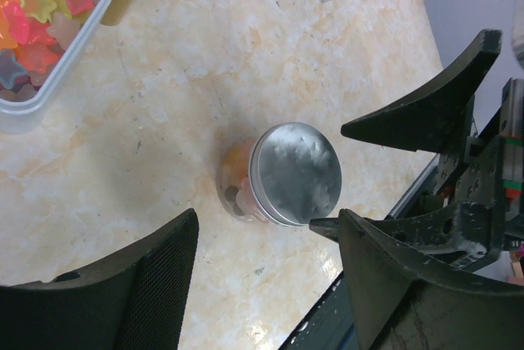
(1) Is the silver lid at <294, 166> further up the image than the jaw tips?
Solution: yes
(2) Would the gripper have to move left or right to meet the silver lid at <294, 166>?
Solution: right
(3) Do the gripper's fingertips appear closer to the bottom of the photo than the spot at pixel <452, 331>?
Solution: no
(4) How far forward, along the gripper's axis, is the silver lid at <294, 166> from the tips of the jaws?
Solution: 82 millimetres
